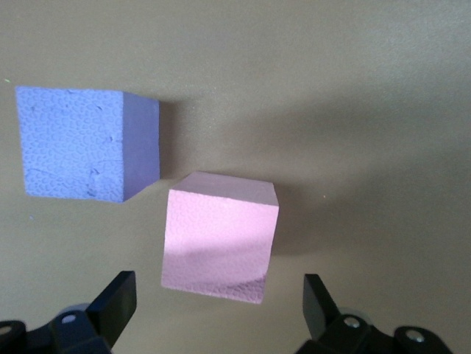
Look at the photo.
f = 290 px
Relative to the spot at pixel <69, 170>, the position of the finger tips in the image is lower.
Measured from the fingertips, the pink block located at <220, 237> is 3.2 cm away.
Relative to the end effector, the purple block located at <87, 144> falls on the left.
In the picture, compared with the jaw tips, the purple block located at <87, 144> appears higher.
